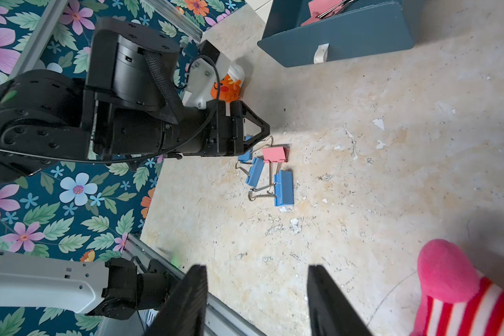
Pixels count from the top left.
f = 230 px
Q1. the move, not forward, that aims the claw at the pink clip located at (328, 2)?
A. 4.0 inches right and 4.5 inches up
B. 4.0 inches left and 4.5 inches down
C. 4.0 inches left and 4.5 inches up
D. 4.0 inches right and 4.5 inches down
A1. A

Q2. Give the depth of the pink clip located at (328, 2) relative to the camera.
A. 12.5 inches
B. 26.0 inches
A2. A

